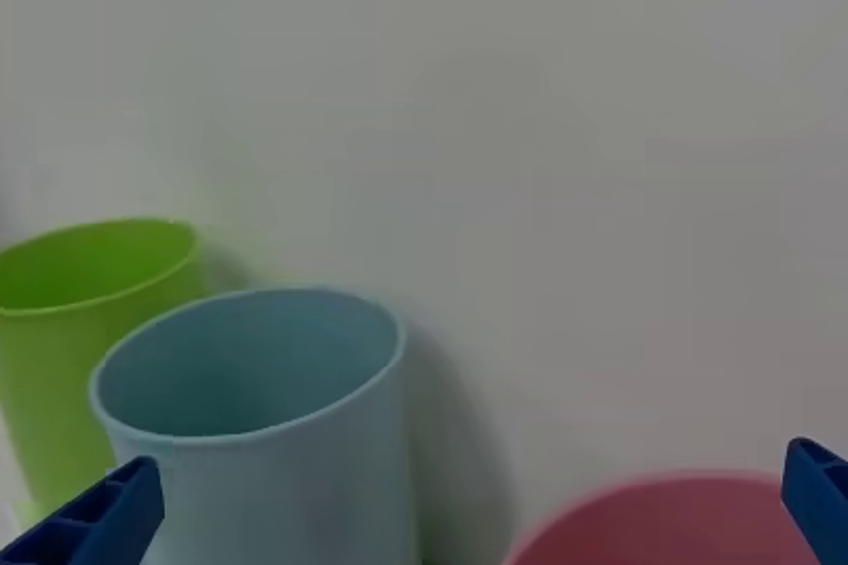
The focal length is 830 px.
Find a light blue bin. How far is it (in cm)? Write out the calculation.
Location: (285, 557)
Edges: (153, 564), (407, 479)
Span in pixels = √((407 - 153)² + (564 - 479)²) = 268 px
True span ≈ 14.0 cm
Depth = focal length × true span / span in pixels = 830 × 14.0 / 268 = 43.4 cm
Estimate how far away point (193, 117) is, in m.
0.615
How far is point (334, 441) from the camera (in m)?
0.397
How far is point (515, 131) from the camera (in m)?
0.405
